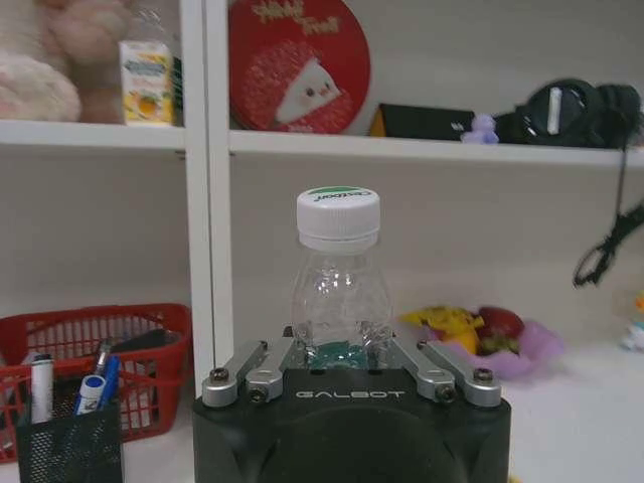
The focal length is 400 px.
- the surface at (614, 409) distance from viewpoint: 538 mm
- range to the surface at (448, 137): 592 mm
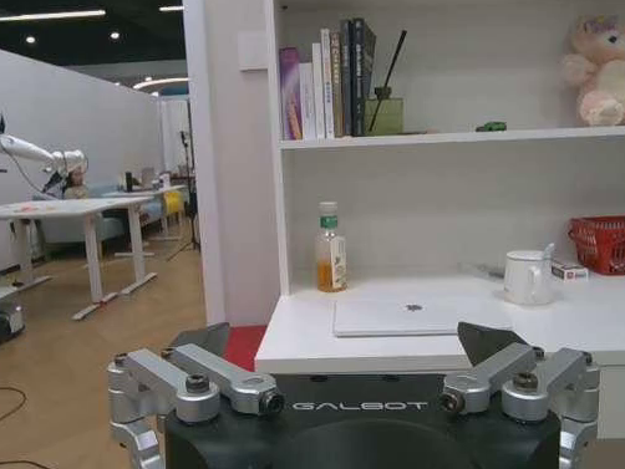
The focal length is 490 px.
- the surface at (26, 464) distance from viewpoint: 1812 mm
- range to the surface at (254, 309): 1386 mm
